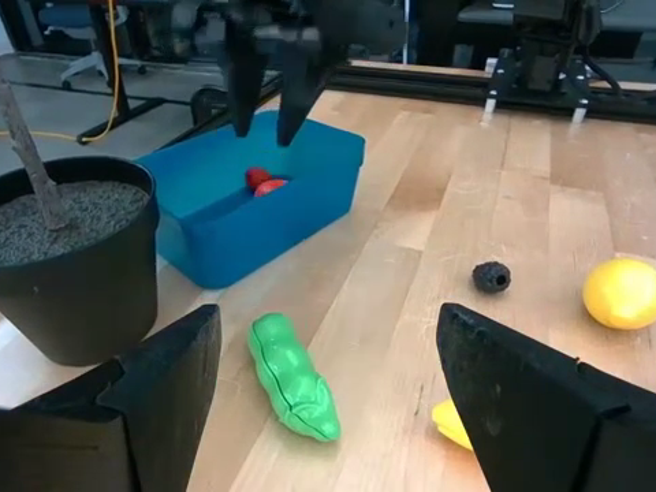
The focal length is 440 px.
**Question:** To centre the dark round plant pot near (78, 298) in a zoomed-in view, which direction should the image itself be dragged, right or left?
**Answer:** Right.

**Question:** Relative to the dark round plant pot near (78, 298), is the camera's pointing error a leftward one?
**Answer:** No.

